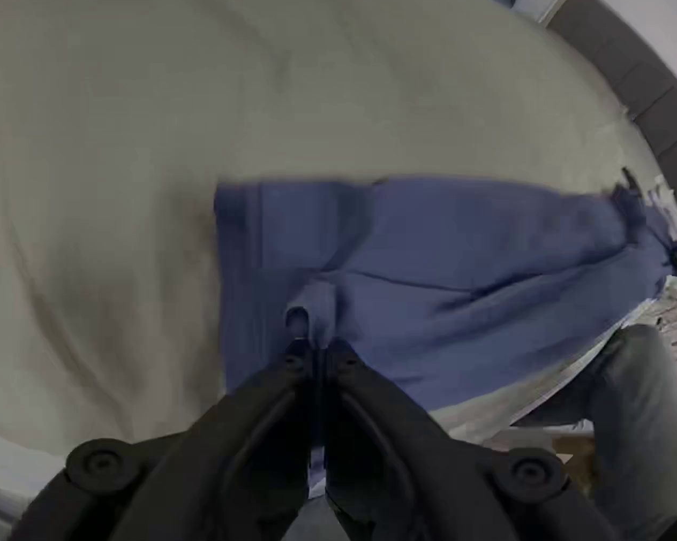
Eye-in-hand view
foreground pick, the point at 511,343 vs the point at 232,263	The point at 232,263
the point at 294,152 z distance from camera	193 mm
farthest of the point at 90,16 and the point at 113,258	The point at 90,16
